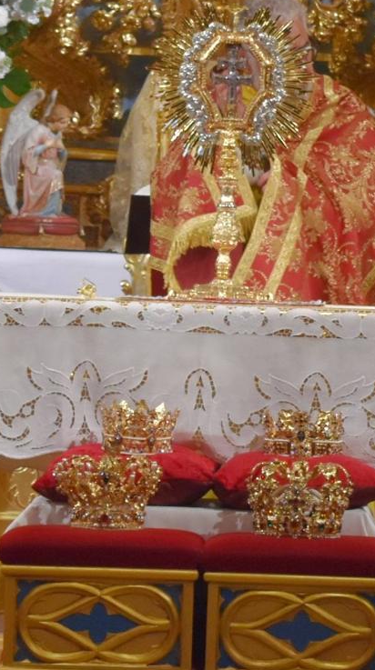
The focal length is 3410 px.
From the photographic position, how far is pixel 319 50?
12.7 m

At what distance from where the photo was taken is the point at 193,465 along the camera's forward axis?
7.70 m

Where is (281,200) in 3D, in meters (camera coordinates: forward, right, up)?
(9.53, 0.26, 0.38)

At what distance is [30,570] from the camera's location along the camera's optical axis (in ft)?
23.4

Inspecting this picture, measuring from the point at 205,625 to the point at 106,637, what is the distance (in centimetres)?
47

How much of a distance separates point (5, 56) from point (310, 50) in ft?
3.61

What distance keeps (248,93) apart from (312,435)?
2.21 meters

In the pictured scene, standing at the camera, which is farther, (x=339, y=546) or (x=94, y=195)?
(x=94, y=195)

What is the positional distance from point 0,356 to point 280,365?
0.62m

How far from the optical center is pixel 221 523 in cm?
793

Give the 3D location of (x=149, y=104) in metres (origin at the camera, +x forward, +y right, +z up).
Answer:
(12.32, -0.14, 0.83)

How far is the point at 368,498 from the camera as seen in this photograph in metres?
7.78

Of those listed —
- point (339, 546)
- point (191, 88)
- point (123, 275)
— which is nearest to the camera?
point (339, 546)

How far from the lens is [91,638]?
7.17 meters

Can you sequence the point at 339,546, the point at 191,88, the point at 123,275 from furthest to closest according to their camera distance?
the point at 123,275 → the point at 191,88 → the point at 339,546

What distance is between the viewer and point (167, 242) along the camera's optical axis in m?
9.60

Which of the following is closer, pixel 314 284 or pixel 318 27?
pixel 314 284

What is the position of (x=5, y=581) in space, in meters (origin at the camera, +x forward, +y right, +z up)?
(7.14, -0.38, -0.52)

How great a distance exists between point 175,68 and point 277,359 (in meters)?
1.33

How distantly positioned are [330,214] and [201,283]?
0.45 meters

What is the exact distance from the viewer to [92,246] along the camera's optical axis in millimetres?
12433

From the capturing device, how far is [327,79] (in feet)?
33.7

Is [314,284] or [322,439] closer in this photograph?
[322,439]
